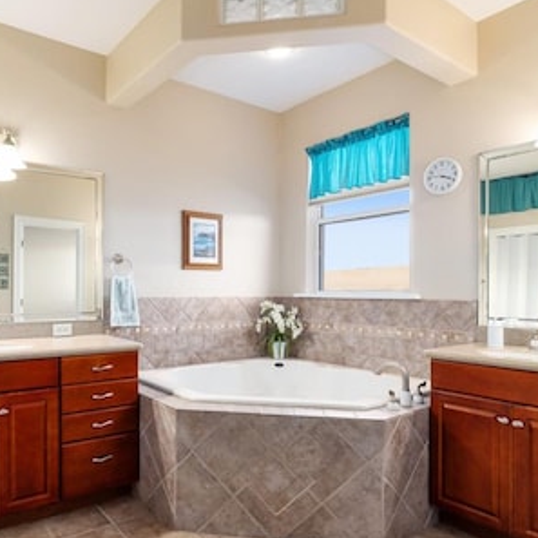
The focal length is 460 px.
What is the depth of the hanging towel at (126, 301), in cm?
308.4
